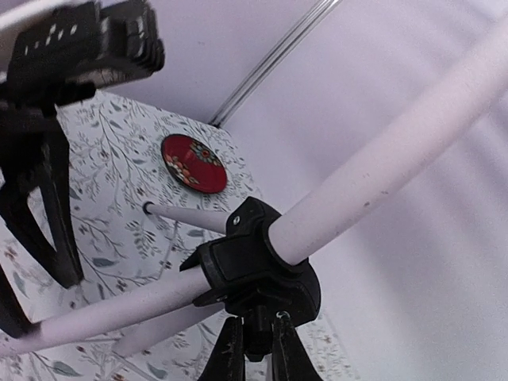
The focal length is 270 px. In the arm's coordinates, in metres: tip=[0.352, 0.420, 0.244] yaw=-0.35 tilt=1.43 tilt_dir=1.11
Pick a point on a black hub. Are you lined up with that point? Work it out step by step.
Black hub: pixel (254, 271)
Spot straight below the gripper: (258, 327)
Gap right in the picture ≈ -0.013 m
Gap up in the picture ≈ 0.012 m
Picture right, in the arm's axes = (cos(yaw), sin(yaw)) = (cos(-0.35), sin(-0.35)) = (0.939, -0.343)
Picture up, in the arm's axes = (-sin(yaw), cos(yaw)) = (0.343, 0.939)
Move = gap right × picture right + gap up × picture up = -0.013 × (0.939, -0.343) + 0.012 × (0.343, 0.939) = (-0.008, 0.016) m
Goal = tip + move = (0.352, 0.420) + (-0.008, 0.016) = (0.344, 0.436) m
Distance to move = √((-0.008)² + 0.016²) = 0.018 m
Lined up (within 0.02 m)? 0.018 < 0.02, so yes
